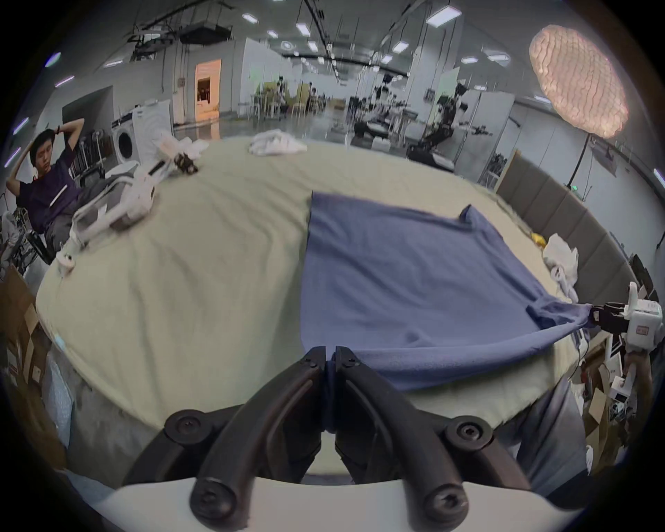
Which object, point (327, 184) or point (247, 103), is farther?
point (247, 103)

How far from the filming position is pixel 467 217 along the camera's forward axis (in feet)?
1.636

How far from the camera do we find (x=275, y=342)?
21.1 centimetres

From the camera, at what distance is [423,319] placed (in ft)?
0.854

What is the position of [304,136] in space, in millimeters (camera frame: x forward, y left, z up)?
(2998, 513, 2328)

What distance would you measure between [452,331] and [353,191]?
0.409 metres

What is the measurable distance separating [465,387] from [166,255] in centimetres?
51.1

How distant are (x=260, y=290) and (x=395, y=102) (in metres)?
4.306

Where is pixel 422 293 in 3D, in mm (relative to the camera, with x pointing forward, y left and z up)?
(294, -143, -43)

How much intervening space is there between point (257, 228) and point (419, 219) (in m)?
0.377

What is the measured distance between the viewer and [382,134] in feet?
10.461

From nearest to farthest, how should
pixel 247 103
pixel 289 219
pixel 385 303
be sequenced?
pixel 385 303 → pixel 289 219 → pixel 247 103

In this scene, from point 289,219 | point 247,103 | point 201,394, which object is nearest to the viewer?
point 201,394

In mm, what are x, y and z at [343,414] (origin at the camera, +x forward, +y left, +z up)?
(80, -5, -73)

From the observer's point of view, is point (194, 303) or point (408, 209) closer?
point (194, 303)

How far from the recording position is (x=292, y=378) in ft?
0.247

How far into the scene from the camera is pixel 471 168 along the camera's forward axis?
236.6 centimetres

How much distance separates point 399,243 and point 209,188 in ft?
1.591

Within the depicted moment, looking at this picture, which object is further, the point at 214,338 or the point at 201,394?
the point at 214,338

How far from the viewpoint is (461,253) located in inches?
15.59

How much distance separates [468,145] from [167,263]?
12.762ft

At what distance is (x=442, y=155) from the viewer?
7.638ft

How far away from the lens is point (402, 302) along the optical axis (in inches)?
10.85
